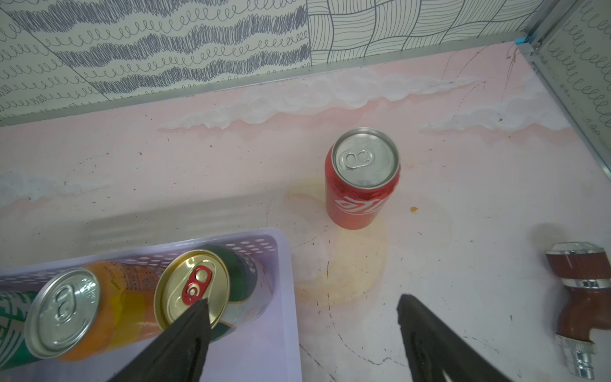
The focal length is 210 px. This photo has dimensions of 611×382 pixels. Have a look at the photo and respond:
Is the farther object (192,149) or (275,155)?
(192,149)

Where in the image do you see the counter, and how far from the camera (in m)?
[463,115], 0.311 m

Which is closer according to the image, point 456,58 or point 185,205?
point 185,205

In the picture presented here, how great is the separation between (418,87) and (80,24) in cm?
51.7

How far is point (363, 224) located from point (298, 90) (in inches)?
9.45

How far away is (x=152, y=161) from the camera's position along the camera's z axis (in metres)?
0.343

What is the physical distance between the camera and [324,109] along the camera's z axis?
13.56 inches

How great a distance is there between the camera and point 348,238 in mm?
265

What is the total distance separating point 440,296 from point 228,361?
0.776ft

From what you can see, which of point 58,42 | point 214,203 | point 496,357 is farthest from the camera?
point 58,42

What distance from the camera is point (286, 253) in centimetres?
18.5

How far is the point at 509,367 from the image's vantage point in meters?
0.204

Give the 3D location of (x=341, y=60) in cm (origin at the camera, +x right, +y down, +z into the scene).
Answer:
(7.2, -21.9, 39.9)

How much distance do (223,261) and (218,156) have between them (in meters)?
0.216

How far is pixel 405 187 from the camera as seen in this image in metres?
0.281

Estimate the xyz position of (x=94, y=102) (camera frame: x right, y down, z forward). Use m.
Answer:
(-0.419, -0.157, 0.430)

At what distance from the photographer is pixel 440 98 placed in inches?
12.87

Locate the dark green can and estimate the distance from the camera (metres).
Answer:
(185, 280), 0.153 metres

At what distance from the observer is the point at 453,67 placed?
1.137ft
